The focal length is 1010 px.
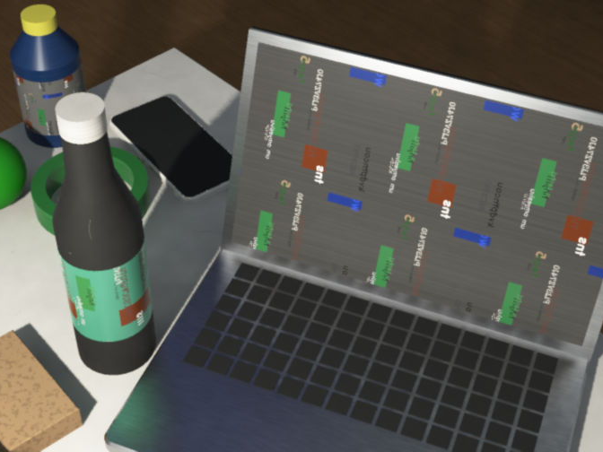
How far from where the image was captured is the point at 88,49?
7.621 feet

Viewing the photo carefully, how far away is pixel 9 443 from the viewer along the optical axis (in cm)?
69.6

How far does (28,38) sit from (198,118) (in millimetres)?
182

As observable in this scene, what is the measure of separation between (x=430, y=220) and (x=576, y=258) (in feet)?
0.367

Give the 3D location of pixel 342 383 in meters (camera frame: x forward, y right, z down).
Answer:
(0.751, 0.030, 0.117)

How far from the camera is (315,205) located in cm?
80.5

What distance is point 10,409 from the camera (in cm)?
71.6

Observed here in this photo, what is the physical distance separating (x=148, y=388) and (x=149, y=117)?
1.073ft

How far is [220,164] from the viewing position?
93.2 centimetres

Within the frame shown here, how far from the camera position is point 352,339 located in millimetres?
782

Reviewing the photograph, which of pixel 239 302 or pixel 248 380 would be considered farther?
pixel 239 302

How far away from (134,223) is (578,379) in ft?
1.147

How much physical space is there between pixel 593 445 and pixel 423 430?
0.412 ft

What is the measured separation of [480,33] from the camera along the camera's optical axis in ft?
7.919

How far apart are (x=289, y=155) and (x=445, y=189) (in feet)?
0.412

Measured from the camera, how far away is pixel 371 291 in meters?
0.816

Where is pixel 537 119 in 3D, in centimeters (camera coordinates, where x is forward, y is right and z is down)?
(72.1, 16.7, -7.6)

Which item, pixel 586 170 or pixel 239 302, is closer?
pixel 586 170

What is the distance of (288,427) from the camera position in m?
0.723

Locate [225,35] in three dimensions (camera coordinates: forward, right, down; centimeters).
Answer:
(237.9, -17.8, -44.7)
